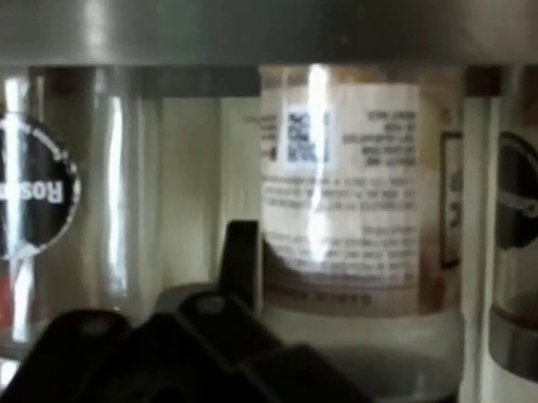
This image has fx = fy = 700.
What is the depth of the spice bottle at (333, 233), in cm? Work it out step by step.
True size: about 3.7 cm
Opposite edges: (260, 233), (441, 235)
Size in the image = sqrt((441 - 260)^2 + (235 - 233)^2) = 181 px
Distance = focal length * true size / size in the image = 700 * 3.7 / 181 = 14.3 cm
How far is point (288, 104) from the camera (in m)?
0.138
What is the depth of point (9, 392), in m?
0.098
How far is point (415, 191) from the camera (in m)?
0.135
